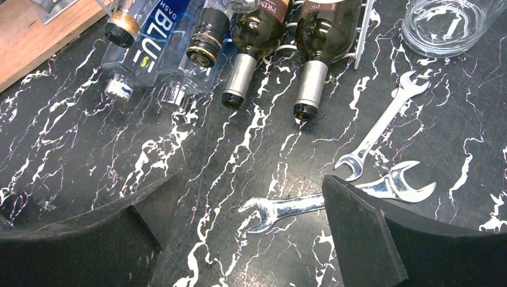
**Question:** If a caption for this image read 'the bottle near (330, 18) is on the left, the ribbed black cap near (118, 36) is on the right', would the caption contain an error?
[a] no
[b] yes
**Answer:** b

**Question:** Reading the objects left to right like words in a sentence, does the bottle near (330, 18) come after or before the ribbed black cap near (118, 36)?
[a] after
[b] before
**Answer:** a

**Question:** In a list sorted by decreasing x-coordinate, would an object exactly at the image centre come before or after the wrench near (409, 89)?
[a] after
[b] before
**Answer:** a

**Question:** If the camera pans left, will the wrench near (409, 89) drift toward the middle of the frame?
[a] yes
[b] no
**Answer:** b

